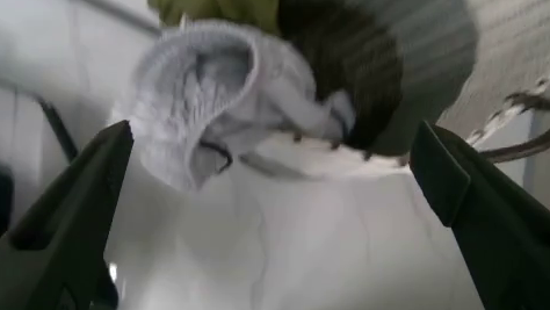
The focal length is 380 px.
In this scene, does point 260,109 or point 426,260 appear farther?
point 426,260

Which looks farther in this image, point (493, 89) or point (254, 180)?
point (254, 180)

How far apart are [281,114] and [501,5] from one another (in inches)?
18.27

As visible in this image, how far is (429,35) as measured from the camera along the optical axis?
0.682 metres

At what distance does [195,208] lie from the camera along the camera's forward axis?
2.433 ft

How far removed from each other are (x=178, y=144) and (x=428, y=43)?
22.75 inches

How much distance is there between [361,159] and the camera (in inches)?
13.88

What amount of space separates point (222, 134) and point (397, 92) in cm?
54.2

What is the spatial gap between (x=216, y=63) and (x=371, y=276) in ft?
2.339

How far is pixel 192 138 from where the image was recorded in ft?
0.866

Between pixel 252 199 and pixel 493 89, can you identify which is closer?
pixel 493 89

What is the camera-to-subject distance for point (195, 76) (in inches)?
10.58

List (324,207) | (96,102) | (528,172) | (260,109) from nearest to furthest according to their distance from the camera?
(260,109) < (96,102) < (324,207) < (528,172)

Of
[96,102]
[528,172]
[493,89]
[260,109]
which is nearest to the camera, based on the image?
[260,109]

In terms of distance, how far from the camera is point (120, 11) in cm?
73.0

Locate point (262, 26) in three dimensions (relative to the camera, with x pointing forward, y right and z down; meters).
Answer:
(0.377, -0.013, -0.131)

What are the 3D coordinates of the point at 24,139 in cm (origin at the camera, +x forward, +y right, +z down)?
(43.5, -30.8, -1.8)

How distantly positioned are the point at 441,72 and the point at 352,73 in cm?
20.7

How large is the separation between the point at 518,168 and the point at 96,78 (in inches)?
41.06

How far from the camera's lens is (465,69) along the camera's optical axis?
60.6cm

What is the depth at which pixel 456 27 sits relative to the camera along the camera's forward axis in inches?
25.10

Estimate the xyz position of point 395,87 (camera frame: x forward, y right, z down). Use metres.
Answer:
(0.751, 0.233, -0.132)

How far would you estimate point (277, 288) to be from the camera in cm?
78.0
